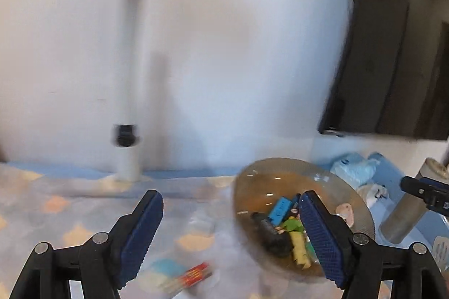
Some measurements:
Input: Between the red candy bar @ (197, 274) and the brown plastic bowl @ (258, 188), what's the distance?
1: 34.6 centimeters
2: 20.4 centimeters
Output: 2: 20.4 centimeters
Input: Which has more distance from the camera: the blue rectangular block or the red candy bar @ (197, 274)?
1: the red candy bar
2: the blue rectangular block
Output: 2: the blue rectangular block
